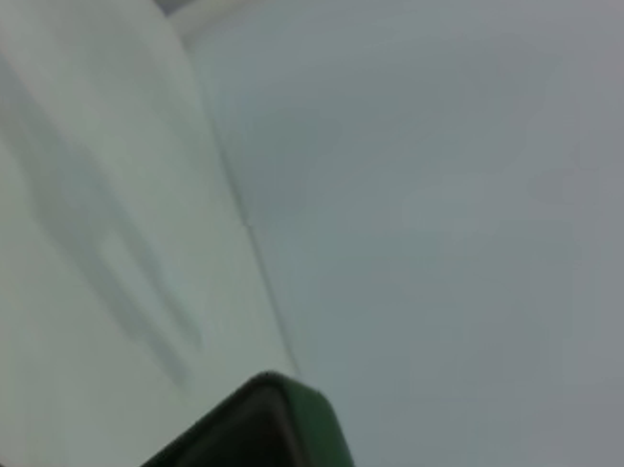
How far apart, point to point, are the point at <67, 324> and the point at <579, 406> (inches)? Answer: About 10 in.
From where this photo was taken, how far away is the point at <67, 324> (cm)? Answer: 33 cm.
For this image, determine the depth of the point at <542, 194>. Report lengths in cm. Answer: It's roughly 54 cm from the lens.
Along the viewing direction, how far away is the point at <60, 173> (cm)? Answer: Estimated at 38 cm.
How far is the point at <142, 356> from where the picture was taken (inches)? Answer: Depth: 14 in.
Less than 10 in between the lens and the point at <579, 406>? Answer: nope
